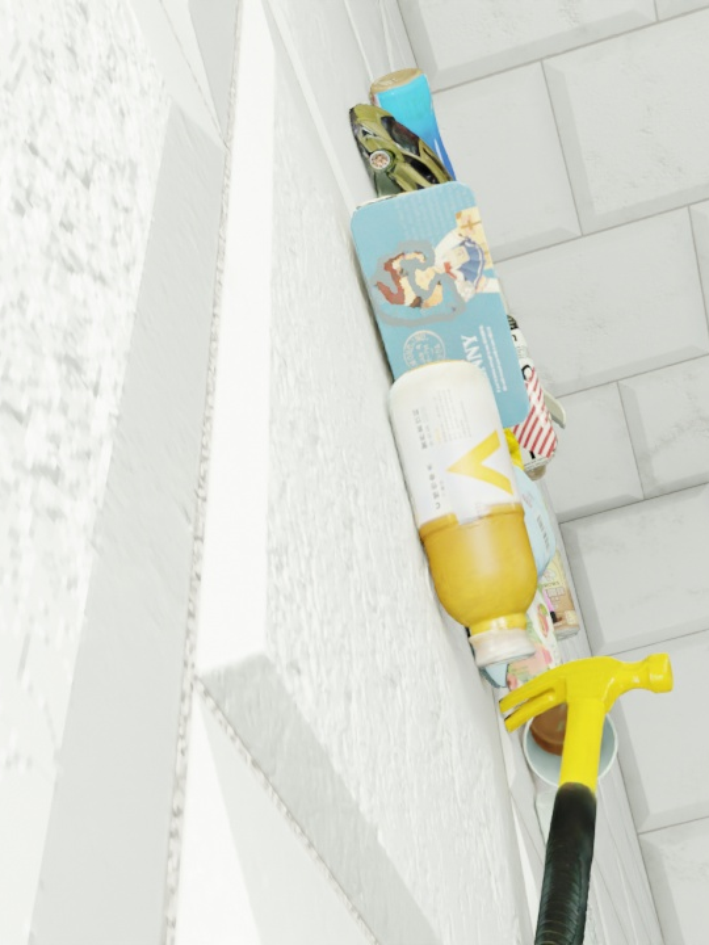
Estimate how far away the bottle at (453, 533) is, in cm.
74.9
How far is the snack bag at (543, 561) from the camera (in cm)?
92.7
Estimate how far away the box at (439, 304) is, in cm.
82.1
